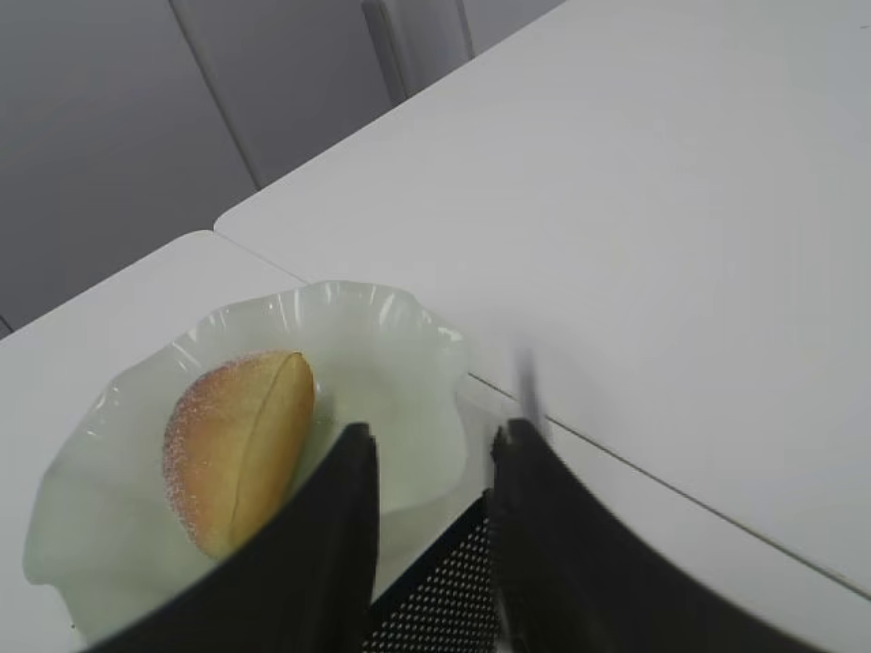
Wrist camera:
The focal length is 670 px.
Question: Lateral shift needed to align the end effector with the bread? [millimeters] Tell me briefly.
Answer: Around 92 mm left.

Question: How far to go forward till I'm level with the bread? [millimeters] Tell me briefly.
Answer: Something like 175 mm.

